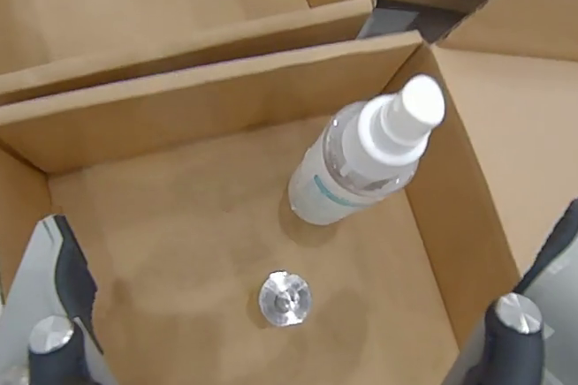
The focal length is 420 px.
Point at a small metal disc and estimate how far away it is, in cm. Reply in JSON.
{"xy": [285, 294], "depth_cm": 23.5}
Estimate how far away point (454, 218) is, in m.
0.235
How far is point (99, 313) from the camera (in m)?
0.225
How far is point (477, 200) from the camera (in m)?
0.216
